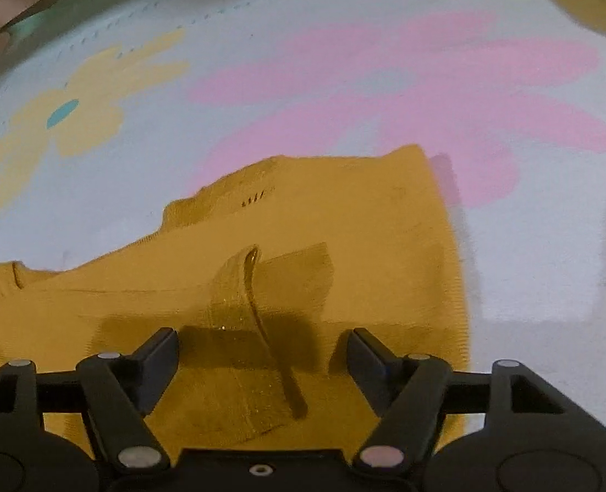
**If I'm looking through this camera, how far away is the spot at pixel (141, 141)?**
294 mm

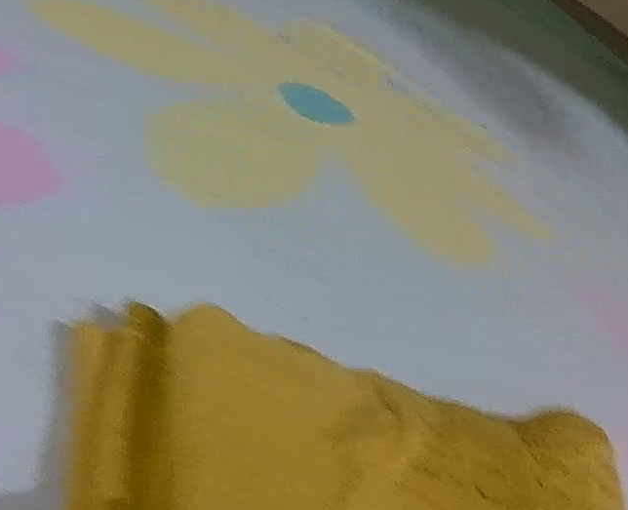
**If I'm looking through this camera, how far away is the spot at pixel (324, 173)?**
388 mm

